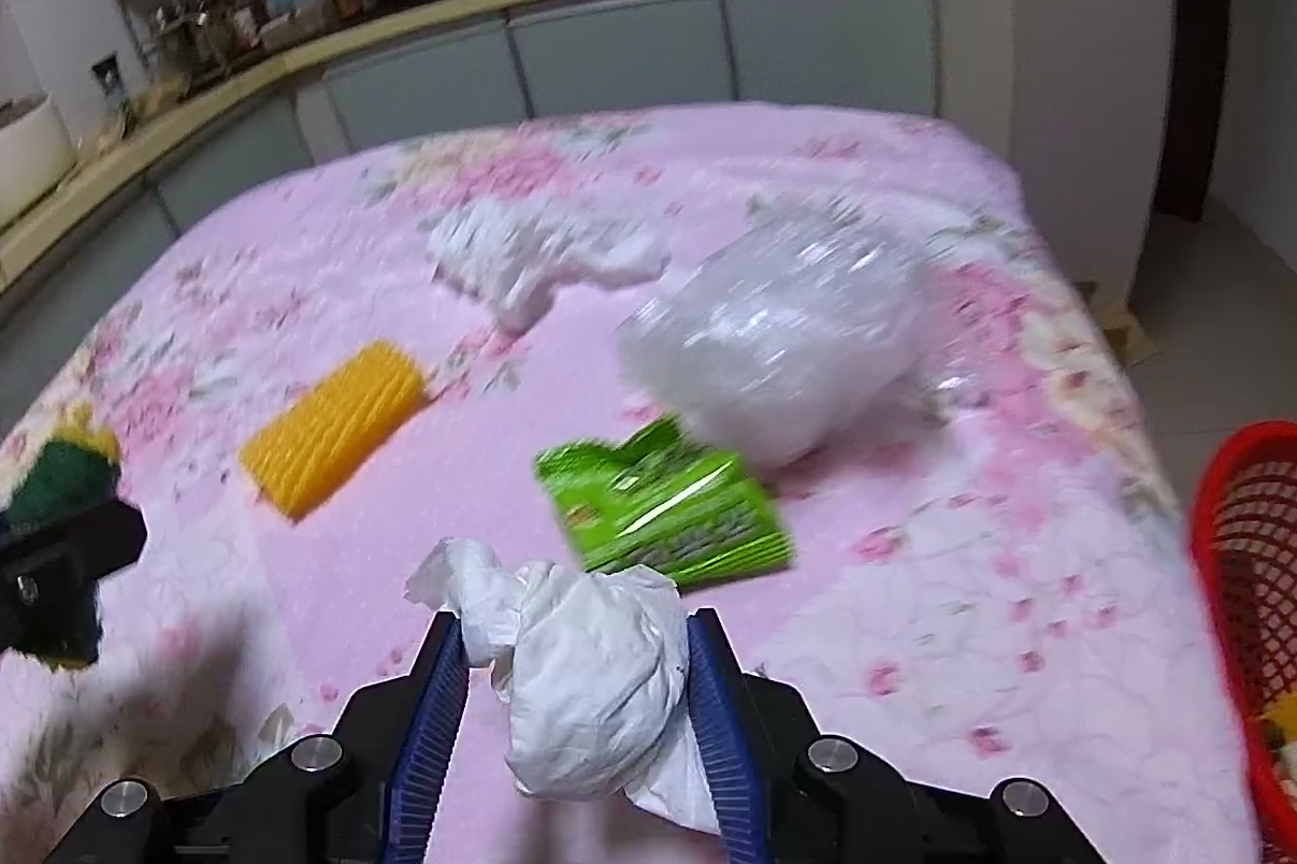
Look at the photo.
Query: Counting items across the picture from one side, which side, left or right, should you count from for the crumpled white tissue wad to be counted before the sponge?
Result: right
Query: First claim: the green snack wrapper is not nearer the camera than the crumpled white tissue wad. Second claim: the crumpled white tissue wad is not nearer the camera than the green snack wrapper. Which is accurate, the first claim or the second claim?
Result: the first claim
Query: In a depth map coloured red for near and blue for far, would the crumpled white tissue wad be bluer than the green snack wrapper?
Result: no
Query: Slicing the image top to bottom at a point between the sponge and the crumpled white tissue wad, would the sponge be in the right or left half?
Result: left
